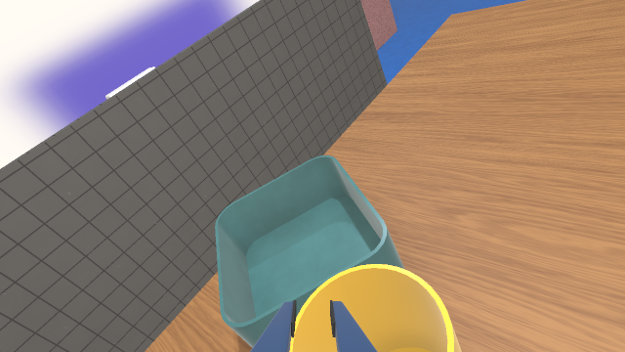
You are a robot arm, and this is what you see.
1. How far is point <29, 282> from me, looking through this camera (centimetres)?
50.3 centimetres
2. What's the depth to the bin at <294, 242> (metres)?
0.423 metres
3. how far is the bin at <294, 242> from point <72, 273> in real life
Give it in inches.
15.0 inches
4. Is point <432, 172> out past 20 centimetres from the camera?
yes
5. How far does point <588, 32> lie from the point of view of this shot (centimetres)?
50.7 centimetres
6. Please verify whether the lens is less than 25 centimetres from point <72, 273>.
no
